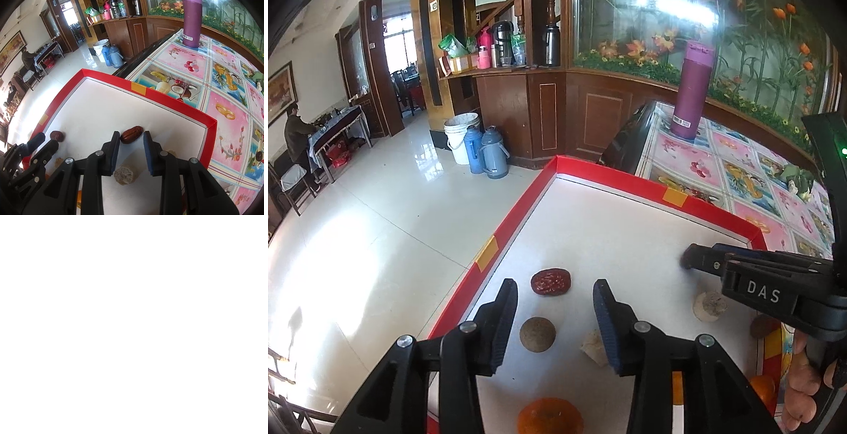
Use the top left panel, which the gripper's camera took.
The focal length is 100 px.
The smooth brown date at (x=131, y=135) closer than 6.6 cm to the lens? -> No
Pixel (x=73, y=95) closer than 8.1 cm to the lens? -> No
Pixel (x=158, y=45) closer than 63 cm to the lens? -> Yes
